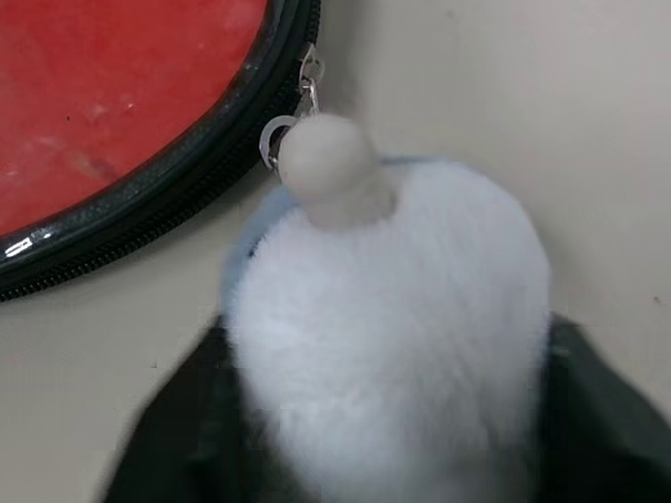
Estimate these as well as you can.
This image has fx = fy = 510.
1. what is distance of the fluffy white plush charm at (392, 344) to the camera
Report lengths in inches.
Roughly 2.6 in.
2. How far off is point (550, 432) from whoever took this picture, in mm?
Roughly 72 mm.
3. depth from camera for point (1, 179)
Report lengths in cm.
Roughly 11.9 cm.
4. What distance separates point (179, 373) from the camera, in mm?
Roughly 73 mm.
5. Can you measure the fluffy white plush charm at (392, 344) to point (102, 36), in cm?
Roughly 11.2 cm.
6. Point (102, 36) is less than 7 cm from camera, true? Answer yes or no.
No.
